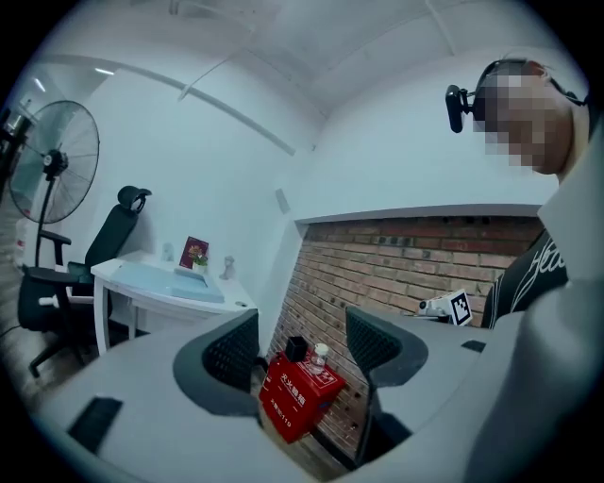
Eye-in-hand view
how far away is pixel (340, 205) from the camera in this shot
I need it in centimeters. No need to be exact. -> The depth is 87 cm.
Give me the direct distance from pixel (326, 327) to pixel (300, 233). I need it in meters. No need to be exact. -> I'd say 0.81 m.
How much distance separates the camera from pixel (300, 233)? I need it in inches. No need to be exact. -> It's about 51 in away.
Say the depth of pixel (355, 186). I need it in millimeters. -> It's about 823 mm away.
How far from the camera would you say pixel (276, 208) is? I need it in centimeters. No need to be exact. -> Close to 132 cm.
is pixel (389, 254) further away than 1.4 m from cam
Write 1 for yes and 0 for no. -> 0
